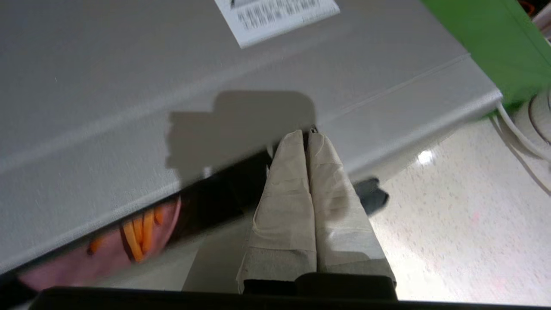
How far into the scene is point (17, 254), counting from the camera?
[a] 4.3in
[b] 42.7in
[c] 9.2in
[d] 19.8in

a

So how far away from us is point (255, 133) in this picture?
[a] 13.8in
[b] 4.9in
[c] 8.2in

b

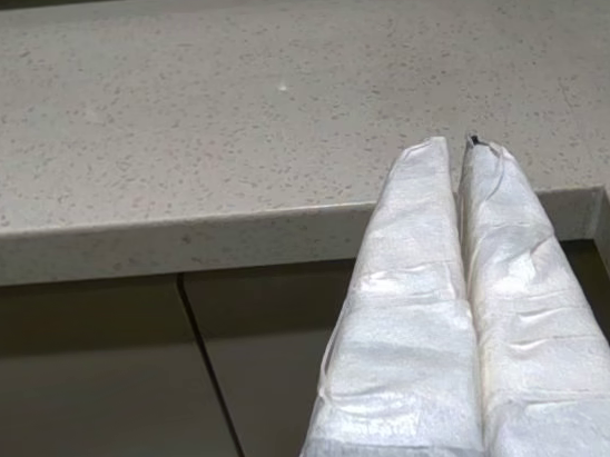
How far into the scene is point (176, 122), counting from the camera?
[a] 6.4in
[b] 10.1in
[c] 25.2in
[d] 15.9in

d

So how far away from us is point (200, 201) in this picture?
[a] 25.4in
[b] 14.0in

b

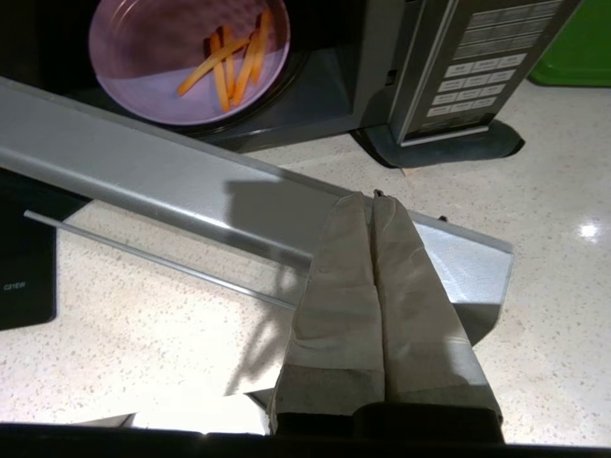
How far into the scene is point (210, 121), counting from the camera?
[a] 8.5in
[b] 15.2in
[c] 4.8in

b

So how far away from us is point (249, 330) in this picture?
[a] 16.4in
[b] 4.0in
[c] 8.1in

a

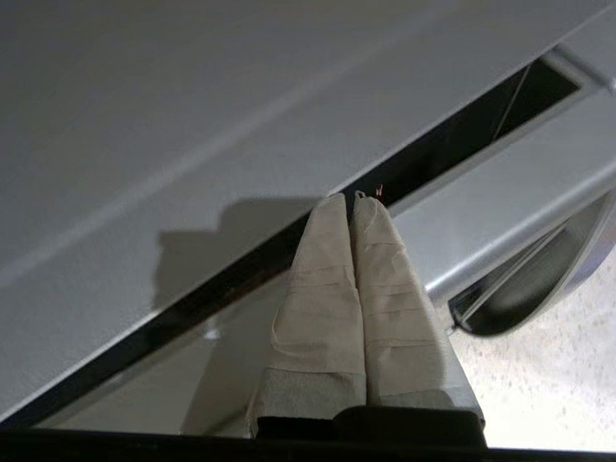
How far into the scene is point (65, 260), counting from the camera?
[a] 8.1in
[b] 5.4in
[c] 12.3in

b

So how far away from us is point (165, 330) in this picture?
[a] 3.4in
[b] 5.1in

b

